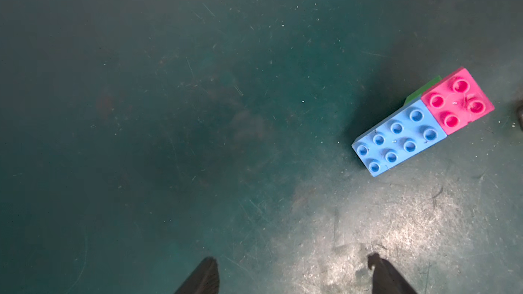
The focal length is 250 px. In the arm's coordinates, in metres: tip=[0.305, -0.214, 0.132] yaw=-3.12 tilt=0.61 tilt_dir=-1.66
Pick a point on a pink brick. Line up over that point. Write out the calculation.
Pink brick: pixel (456, 100)
Going straight down, the gripper lands at: (284, 218)
Error right in the picture: about 0.109 m
Error up in the picture: about 0.079 m
Picture right, in the arm's axes = (cos(yaw), sin(yaw)) = (cos(-3.12), sin(-3.12)) = (-1.000, -0.022)
Picture up, in the arm's axes = (-sin(yaw), cos(yaw)) = (0.022, -1.000)
Move = error right * picture right + error up * picture up = 0.109 * (-1.000, -0.022) + 0.079 * (0.022, -1.000) = (-0.107, -0.081) m
Goal = tip + move = (0.305, -0.214) + (-0.107, -0.081) = (0.198, -0.295) m
Length of the move = sqrt((-0.107)^2 + (-0.081)^2) = 0.134 m
Lined up before the move (within 0.02 m)? 0.134 >= 0.02, so no
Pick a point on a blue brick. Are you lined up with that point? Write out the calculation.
Blue brick: pixel (409, 130)
Going straight down, the gripper lands at: (284, 218)
Error right in the picture: about 0.085 m
Error up in the picture: about 0.063 m
Picture right, in the arm's axes = (cos(yaw), sin(yaw)) = (cos(-3.12), sin(-3.12)) = (-1.000, -0.022)
Picture up, in the arm's axes = (-sin(yaw), cos(yaw)) = (0.022, -1.000)
Move = error right * picture right + error up * picture up = 0.085 * (-1.000, -0.022) + 0.063 * (0.022, -1.000) = (-0.084, -0.065) m
Goal = tip + move = (0.305, -0.214) + (-0.084, -0.065) = (0.221, -0.279) m
Length of the move = sqrt((-0.084)^2 + (-0.065)^2) = 0.106 m
Lined up (within 0.02 m)? 0.106 >= 0.02, so no
